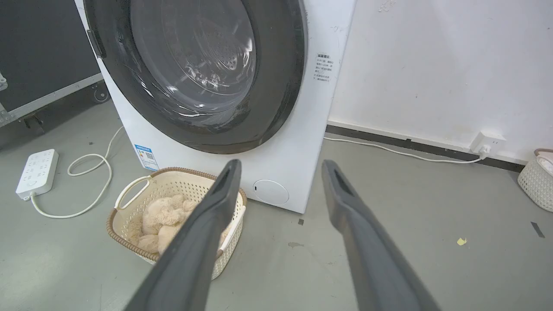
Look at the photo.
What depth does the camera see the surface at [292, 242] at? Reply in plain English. From where the picture was taken, the surface at [292, 242] is about 62.2 centimeters away.
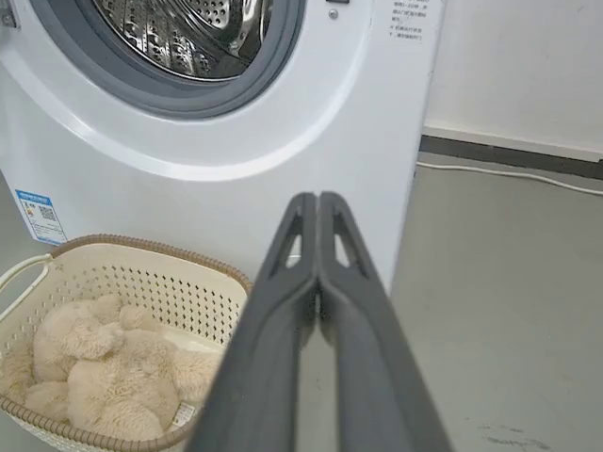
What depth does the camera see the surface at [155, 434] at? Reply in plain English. From where the picture was taken, the surface at [155, 434] is about 50.6 centimeters away.
